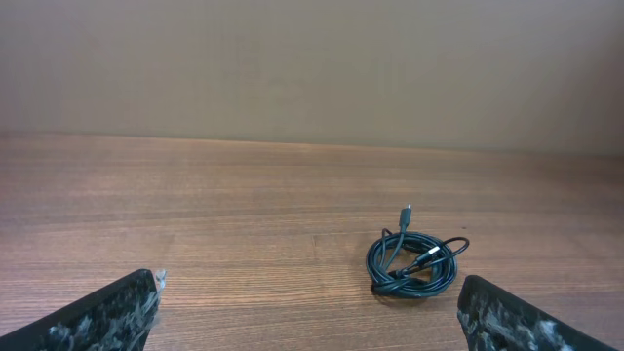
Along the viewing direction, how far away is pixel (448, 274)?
The distance between the lens and pixel (448, 274) is 329 millimeters.
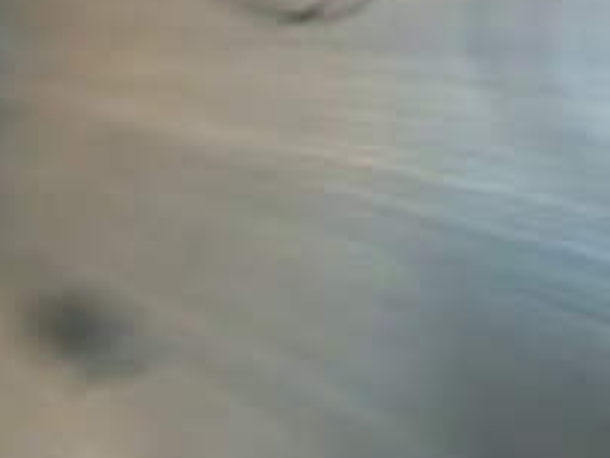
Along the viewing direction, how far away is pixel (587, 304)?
The distance between the lens and pixel (587, 304) is 240 millimeters.
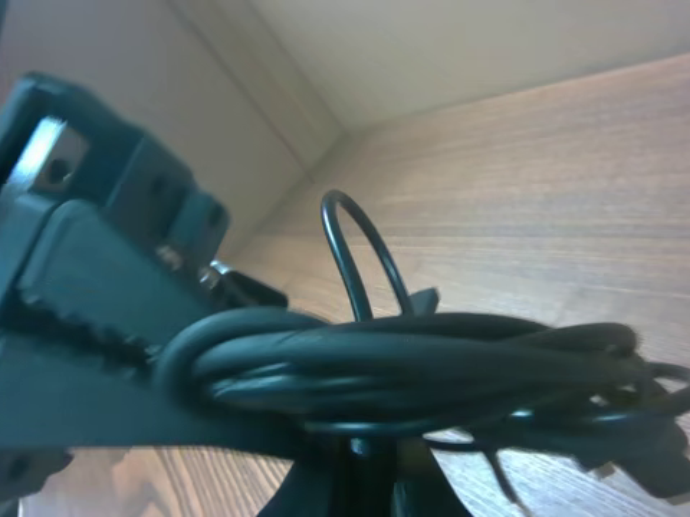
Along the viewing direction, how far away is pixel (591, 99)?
The distance between the lens and pixel (591, 99) is 471 millimeters.
